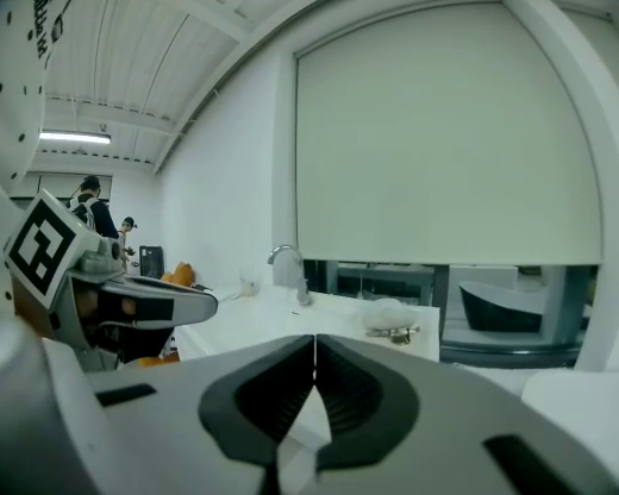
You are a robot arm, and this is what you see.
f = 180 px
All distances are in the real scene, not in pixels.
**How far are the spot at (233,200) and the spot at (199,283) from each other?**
97.6 centimetres

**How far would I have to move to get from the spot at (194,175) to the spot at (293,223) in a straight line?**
138.5 centimetres

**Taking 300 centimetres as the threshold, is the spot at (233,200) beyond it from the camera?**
no

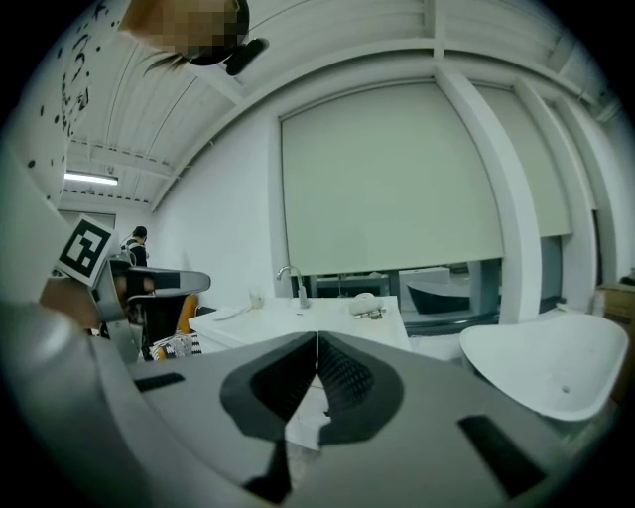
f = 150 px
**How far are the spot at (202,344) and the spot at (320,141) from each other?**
161.3 centimetres

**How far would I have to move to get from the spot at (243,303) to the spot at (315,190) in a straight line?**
105.7 centimetres

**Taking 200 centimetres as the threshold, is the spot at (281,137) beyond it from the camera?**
no

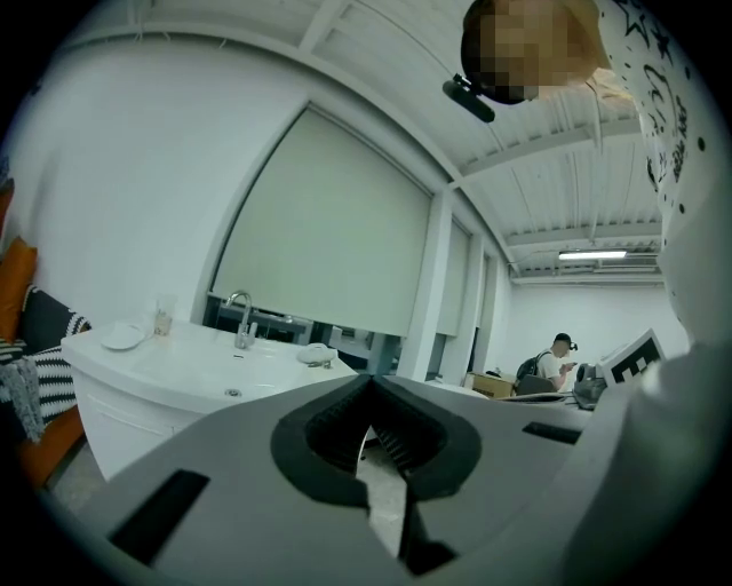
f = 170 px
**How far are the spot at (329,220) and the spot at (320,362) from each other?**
89.5 centimetres

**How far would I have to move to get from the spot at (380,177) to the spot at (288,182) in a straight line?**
80.1 centimetres

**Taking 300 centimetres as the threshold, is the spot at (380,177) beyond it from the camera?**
no

